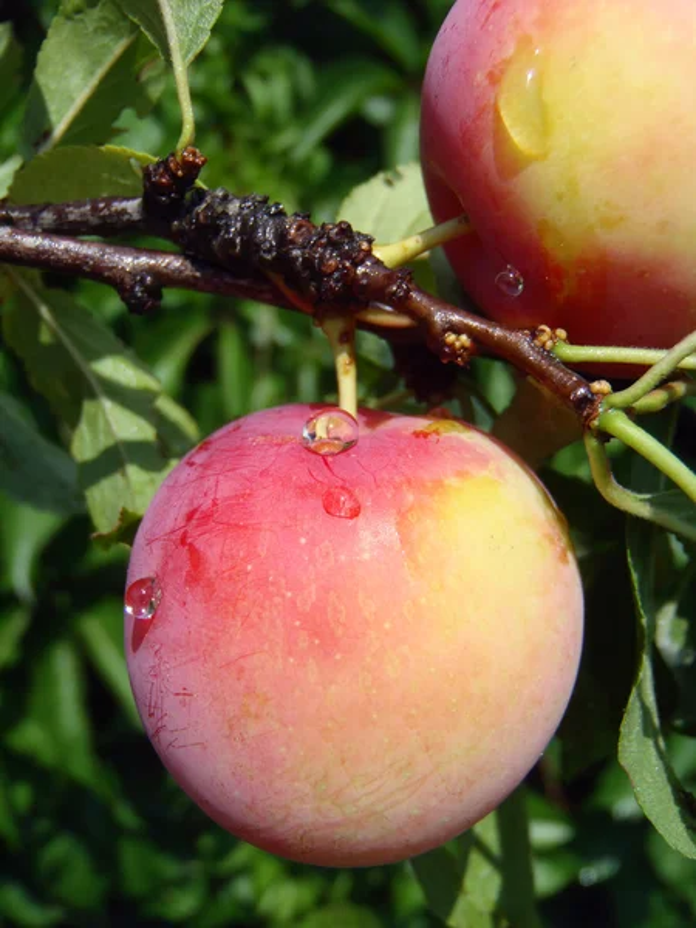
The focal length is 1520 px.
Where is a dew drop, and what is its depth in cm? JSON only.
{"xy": [525, 102], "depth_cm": 14.4}
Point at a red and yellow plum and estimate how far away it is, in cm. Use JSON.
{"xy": [351, 631], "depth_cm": 13.9}
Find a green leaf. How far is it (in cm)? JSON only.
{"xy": [81, 174], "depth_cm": 17.1}
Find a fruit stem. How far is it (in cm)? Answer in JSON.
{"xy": [344, 359], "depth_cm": 15.5}
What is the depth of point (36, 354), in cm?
19.0
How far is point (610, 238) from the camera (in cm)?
14.3
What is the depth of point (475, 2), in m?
0.151
